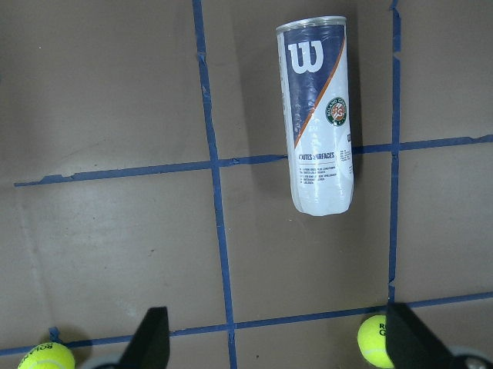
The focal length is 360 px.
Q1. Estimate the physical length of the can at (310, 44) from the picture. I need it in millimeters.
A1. 211

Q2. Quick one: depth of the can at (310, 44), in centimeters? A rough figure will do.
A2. 36

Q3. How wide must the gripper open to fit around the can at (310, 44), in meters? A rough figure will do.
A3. 0.07

